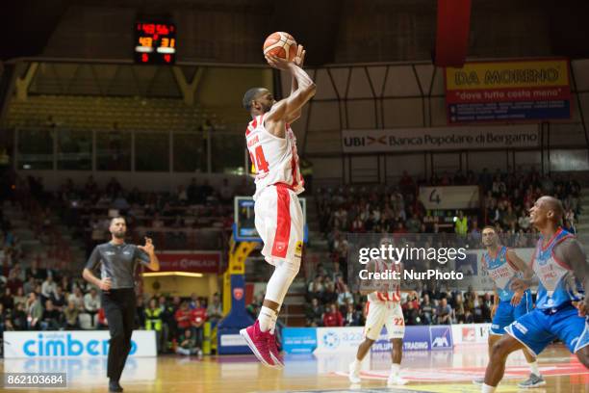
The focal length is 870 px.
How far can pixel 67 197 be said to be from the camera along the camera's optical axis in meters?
32.7

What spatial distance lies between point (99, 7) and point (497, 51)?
14203 millimetres

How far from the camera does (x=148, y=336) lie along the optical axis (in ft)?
71.4

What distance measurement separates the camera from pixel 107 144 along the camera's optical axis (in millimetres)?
35969

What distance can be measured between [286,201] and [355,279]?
1901 centimetres

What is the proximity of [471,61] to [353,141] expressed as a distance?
19.1 ft

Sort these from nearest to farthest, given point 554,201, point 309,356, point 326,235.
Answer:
point 554,201, point 309,356, point 326,235

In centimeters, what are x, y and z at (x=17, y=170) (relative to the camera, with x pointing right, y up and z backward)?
(-1101, 101, -3456)

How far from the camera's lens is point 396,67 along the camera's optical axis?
1355 inches

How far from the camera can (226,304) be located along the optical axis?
81.6ft

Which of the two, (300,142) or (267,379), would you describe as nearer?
(267,379)

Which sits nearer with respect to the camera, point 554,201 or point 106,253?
point 554,201

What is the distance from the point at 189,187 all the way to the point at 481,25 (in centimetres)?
1275

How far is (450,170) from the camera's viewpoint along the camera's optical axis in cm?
3559

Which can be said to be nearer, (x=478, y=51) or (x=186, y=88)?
(x=478, y=51)

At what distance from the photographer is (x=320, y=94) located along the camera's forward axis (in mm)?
35125

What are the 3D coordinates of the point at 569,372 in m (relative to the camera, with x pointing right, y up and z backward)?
(4.74, -3.03, -15.00)

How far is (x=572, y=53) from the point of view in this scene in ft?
103

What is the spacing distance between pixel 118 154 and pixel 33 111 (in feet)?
15.5

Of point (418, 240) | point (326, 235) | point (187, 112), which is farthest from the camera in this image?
point (187, 112)

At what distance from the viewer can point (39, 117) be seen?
37.4 m

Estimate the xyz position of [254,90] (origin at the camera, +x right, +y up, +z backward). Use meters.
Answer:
(-0.36, 0.96, -7.82)

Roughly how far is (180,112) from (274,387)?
1093 inches
